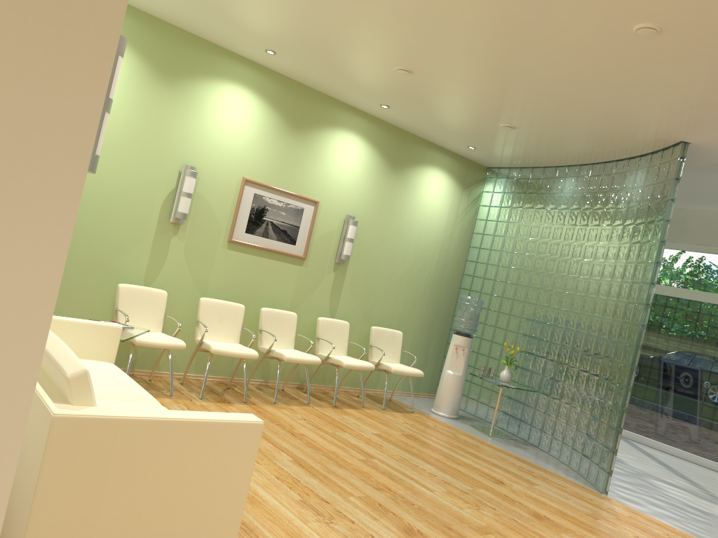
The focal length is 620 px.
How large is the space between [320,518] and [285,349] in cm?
326

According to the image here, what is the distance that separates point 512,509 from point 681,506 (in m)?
2.36

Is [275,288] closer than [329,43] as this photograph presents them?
No

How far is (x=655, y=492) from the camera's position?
630 centimetres

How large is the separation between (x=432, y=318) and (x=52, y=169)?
7.17 meters

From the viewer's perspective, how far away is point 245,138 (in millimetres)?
6465

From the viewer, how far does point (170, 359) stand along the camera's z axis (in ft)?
18.6

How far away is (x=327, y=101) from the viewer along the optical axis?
7.01m

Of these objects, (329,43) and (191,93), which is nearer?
(329,43)

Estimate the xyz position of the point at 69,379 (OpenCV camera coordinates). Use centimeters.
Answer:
(-107, 41, 230)

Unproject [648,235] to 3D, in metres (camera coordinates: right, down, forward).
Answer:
(2.81, -0.33, 6.02)

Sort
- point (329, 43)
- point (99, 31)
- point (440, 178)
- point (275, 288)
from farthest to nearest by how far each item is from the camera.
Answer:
point (440, 178) → point (275, 288) → point (329, 43) → point (99, 31)

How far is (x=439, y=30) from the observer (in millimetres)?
4591

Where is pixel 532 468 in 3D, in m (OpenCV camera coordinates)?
(1.70, 1.95, 6.09)

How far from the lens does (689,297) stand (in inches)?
352

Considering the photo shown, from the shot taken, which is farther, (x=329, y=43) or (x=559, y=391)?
(x=559, y=391)

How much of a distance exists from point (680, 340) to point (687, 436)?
1346mm

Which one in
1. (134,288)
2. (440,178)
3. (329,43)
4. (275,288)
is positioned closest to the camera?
(329,43)

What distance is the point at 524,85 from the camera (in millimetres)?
5284

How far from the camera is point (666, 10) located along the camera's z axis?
3.59 m

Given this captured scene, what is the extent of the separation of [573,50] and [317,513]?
356cm

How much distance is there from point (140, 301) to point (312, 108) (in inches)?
111

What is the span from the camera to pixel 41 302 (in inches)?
67.1
